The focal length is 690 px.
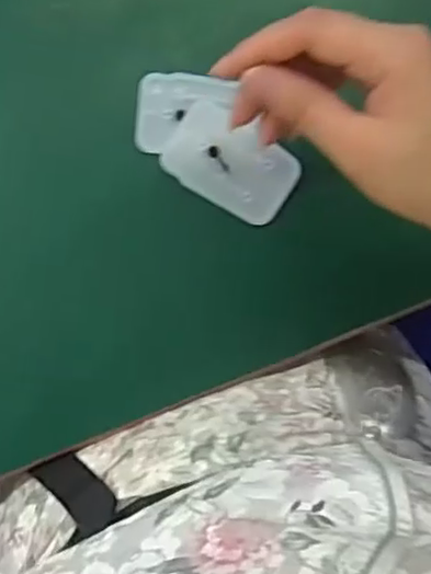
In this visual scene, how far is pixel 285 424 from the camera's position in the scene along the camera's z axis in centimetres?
35.9

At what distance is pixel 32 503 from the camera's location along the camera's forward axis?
0.38 metres

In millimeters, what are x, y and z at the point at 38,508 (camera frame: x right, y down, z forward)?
(-97, 121, 376)

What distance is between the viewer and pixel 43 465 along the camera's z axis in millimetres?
385

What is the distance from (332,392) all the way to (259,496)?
156mm

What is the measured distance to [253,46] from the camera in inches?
11.03

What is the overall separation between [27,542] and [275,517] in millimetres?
190

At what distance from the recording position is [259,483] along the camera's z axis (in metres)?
0.26

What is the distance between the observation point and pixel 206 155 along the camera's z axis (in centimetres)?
37.4

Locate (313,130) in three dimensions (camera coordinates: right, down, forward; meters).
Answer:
(0.040, -0.065, 0.289)

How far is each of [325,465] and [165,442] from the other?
4.89 inches

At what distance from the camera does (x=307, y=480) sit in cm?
24.8

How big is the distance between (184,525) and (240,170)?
20.0 cm

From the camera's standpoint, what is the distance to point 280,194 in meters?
0.39

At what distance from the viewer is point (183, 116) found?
0.37m

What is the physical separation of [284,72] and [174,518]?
0.18m

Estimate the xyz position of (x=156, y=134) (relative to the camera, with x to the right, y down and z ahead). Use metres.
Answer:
(-0.033, -0.083, 0.372)
